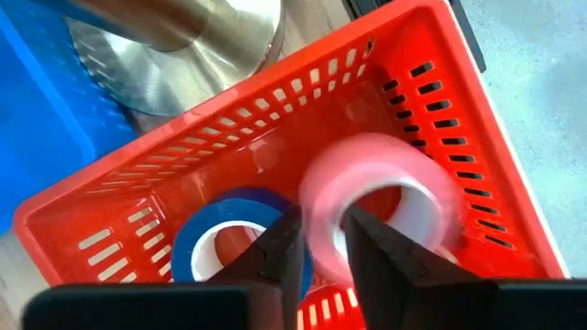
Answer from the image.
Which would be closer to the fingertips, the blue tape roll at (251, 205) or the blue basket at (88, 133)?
That would be the blue tape roll.

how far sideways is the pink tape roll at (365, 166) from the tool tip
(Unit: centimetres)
Looks like 1.5 centimeters right.

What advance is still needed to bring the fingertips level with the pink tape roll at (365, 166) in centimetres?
Estimated 1.1 centimeters.

